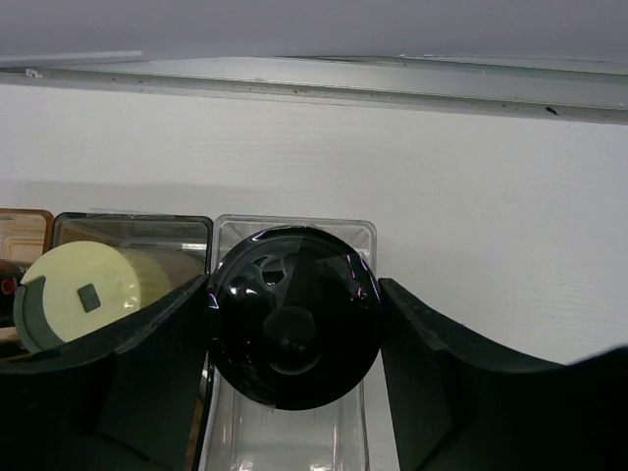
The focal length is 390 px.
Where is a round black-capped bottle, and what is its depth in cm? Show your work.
Location: (292, 339)
Endpoints: (295, 227), (295, 409)
Size in pixels = 409 - 227 = 182 px
Real size: about 6.0 cm
Distance from the camera = focal length * real size / size in pixels = 390 * 6.0 / 182 = 12.9 cm
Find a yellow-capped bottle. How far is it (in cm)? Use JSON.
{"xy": [79, 295], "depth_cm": 13.9}
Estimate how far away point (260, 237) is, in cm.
13.1
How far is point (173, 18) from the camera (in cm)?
24.8
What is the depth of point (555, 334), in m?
0.245
